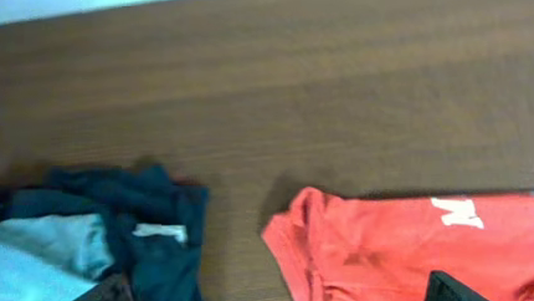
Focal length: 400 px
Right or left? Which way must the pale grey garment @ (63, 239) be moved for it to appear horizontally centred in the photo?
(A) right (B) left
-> (A) right
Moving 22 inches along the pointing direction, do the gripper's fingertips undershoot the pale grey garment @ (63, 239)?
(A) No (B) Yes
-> (A) No
